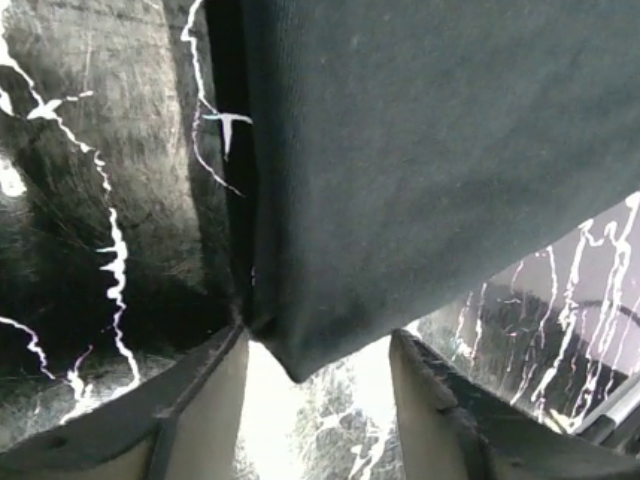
depth reading for pixel (x=258, y=343) (cm):
15.8
more remote of pixel (x=133, y=109) and pixel (x=318, y=434):
pixel (x=318, y=434)
range to pixel (x=422, y=61) (cm):
14.9
pixel (x=200, y=61) camera distance (cm):
12.0
pixel (x=145, y=61) z-depth (cm):
11.2
pixel (x=460, y=479) depth from viewpoint (cm):
7.5
range pixel (x=318, y=434) to pixel (x=258, y=343) (cm):
5.3
